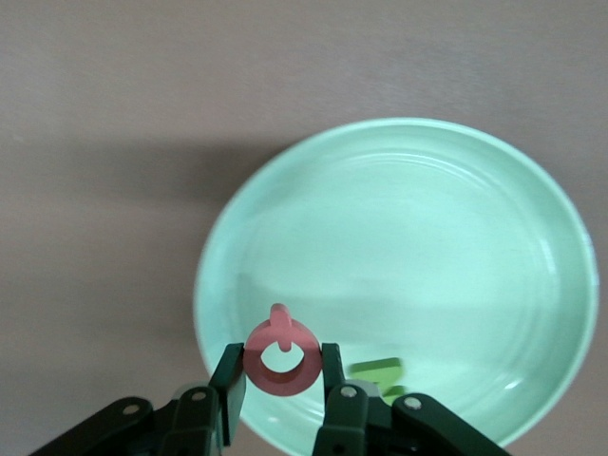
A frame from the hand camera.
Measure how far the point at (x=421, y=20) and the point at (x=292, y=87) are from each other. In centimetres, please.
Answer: The vector from the point at (x=421, y=20) to the point at (x=292, y=87) has a length of 6.8 centimetres.
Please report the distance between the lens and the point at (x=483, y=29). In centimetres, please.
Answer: In camera coordinates, the point at (x=483, y=29) has a depth of 17.2 centimetres.
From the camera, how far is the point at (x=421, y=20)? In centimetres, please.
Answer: The point at (x=421, y=20) is at a depth of 17.2 centimetres.
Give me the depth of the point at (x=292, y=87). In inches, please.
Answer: The point at (x=292, y=87) is at a depth of 7.2 inches.
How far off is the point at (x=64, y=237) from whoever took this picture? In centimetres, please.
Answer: From where the picture was taken, the point at (x=64, y=237) is about 20.5 centimetres away.
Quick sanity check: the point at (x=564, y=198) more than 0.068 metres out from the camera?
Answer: Yes
